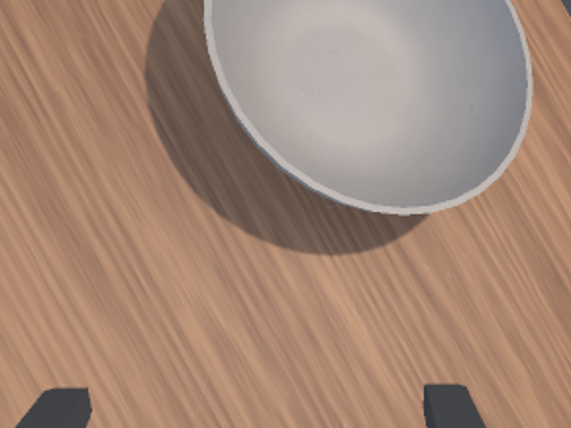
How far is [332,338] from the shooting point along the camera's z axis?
29.4 centimetres

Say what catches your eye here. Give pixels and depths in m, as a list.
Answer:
- bowl (367, 52): 0.340 m

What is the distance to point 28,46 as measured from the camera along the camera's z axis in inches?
11.52

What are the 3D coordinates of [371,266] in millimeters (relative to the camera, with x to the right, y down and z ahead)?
(40, 24, 311)

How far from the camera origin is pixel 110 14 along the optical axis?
30.8 centimetres

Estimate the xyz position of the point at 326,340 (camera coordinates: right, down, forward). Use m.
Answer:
(0.018, 0.056, 0.293)

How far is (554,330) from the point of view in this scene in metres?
0.33

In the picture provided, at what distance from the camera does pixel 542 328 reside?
329mm

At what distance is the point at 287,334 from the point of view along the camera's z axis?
0.948 feet

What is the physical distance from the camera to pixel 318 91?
12.79 inches

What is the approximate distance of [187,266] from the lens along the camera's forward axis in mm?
285

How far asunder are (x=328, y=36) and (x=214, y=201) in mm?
103
